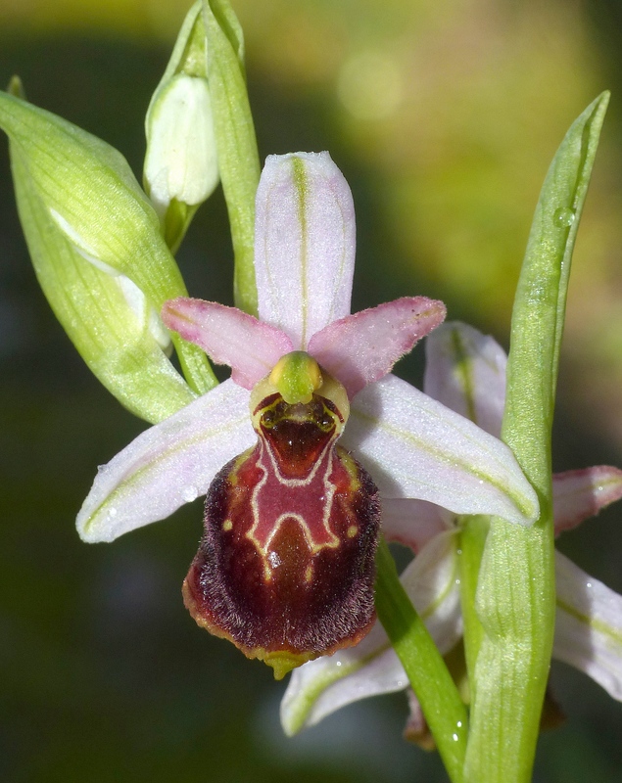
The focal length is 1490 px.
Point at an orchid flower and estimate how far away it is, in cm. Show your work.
Position in the image: (293, 435)
Edges: (277, 673), (328, 157)
Size in pixels = √((328 − 277)² + (673 − 157)²) = 519 px
Physical size ≈ 2.5 cm
Depth = focal length × physical size / size in pixels = 1490 × 2.5 / 519 = 7.2 cm
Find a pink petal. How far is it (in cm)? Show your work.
Position in the image: (435, 453)
Edges: (351, 406), (537, 512)
Size in pixels = √((537 − 351)² + (512 − 406)²) = 214 px
Physical size ≈ 1.0 cm
Depth = focal length × physical size / size in pixels = 1490 × 1.0 / 214 = 7.0 cm
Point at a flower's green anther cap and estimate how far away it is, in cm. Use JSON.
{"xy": [296, 377], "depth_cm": 7.0}
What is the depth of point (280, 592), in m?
0.068
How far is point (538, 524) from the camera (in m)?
0.071
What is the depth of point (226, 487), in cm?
7.1
